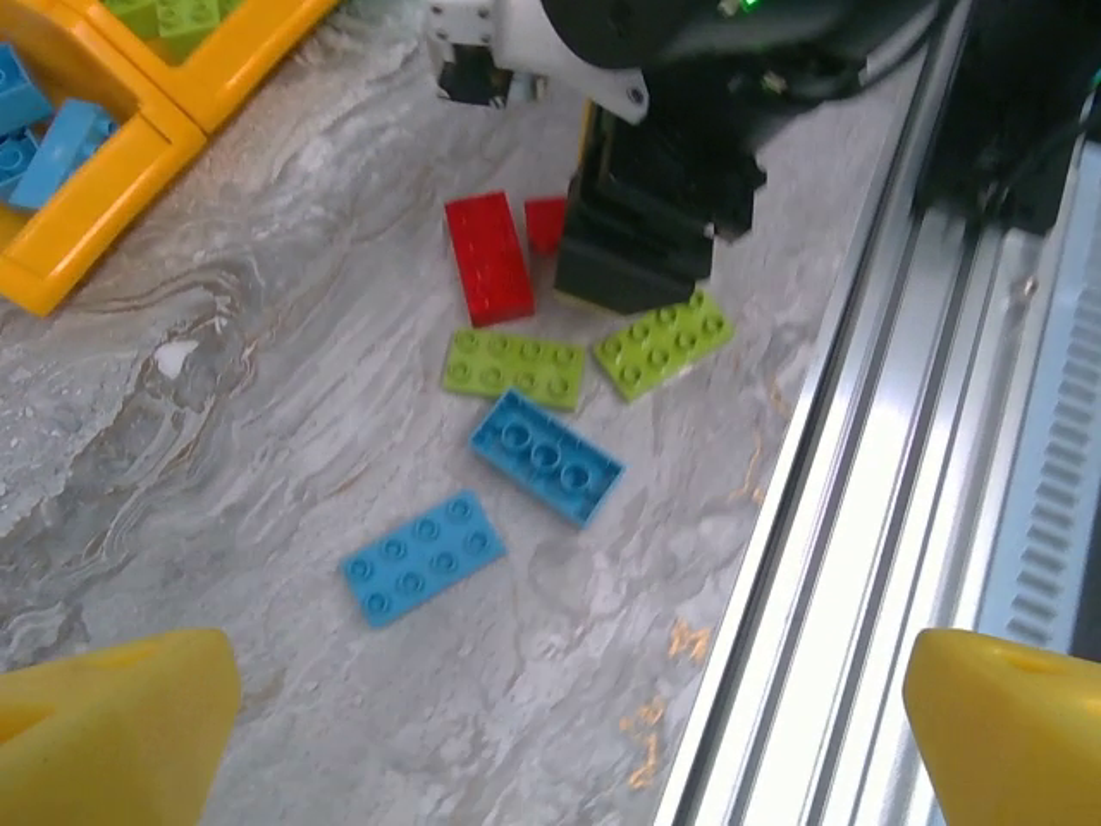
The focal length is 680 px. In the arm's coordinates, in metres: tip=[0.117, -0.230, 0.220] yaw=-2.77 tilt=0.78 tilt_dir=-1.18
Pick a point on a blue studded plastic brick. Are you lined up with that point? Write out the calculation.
Blue studded plastic brick: at (437, 549)
Where the gripper would land if lowered vertically: (579, 656)
Error right in the image ≈ -0.059 m
Error up in the image ≈ 0.043 m
Image right, in the arm's axes = (cos(yaw), sin(yaw)) = (cos(-2.77), sin(-2.77)) = (-0.932, -0.363)
Image up, in the arm's axes = (-sin(yaw), cos(yaw)) = (0.363, -0.932)
Move = error right × image right + error up × image up = -0.059 × (-0.932, -0.363) + 0.043 × (0.363, -0.932) = (0.071, -0.019) m
Goal = tip + move = (0.117, -0.230) + (0.071, -0.019) = (0.188, -0.249) m
Distance to move = √(0.071² + (-0.019)²) = 0.073 m
Lined up (within 0.02 m)? 0.073 ≥ 0.02, so no
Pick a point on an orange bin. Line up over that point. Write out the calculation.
Orange bin: at (52, 245)
Where the gripper would land if lowered vertically: (579, 656)
Error right in the image ≈ -0.242 m
Error up in the image ≈ 0.179 m
Image right, in the arm's axes = (cos(yaw), sin(yaw)) = (cos(-2.77), sin(-2.77)) = (-0.932, -0.363)
Image up, in the arm's axes = (-sin(yaw), cos(yaw)) = (0.363, -0.932)
Move = error right × image right + error up × image up = -0.242 × (-0.932, -0.363) + 0.179 × (0.363, -0.932) = (0.291, -0.079) m
Goal = tip + move = (0.117, -0.230) + (0.291, -0.079) = (0.408, -0.309) m
Distance to move = √(0.291² + (-0.079)²) = 0.302 m
Lined up before moving (within 0.02 m)? 0.302 ≥ 0.02, so no
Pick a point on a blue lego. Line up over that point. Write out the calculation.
Blue lego: at (81, 124)
Where the gripper would land if lowered vertically: (579, 656)
Error right in the image ≈ -0.245 m
Error up in the image ≈ 0.249 m
Image right, in the arm's axes = (cos(yaw), sin(yaw)) = (cos(-2.77), sin(-2.77)) = (-0.932, -0.363)
Image up, in the arm's axes = (-sin(yaw), cos(yaw)) = (0.363, -0.932)
Move = error right × image right + error up × image up = -0.245 × (-0.932, -0.363) + 0.249 × (0.363, -0.932) = (0.319, -0.143) m
Goal = tip + move = (0.117, -0.230) + (0.319, -0.143) = (0.436, -0.373) m
Distance to move = √(0.319² + (-0.143)²) = 0.350 m
Lined up before moving (within 0.02 m)? 0.350 ≥ 0.02, so no
